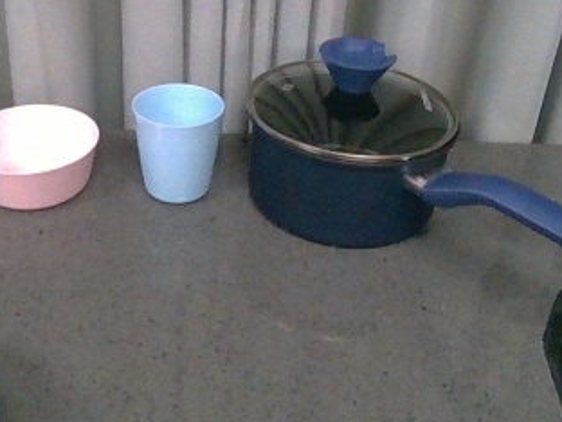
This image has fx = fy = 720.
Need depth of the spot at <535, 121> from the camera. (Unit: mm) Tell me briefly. 755 mm, roughly.
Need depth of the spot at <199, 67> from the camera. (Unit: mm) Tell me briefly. 676 mm, roughly.
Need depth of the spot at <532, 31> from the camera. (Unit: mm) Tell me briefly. 685 mm, roughly.
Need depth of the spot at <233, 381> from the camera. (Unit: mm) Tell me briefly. 448 mm, roughly.
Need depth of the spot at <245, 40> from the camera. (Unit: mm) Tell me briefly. 661 mm, roughly.
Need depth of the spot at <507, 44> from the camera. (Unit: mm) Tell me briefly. 707 mm, roughly.
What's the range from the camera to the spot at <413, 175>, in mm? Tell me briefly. That's 542 mm.
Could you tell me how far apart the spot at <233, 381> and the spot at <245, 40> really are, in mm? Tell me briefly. Roughly 338 mm.
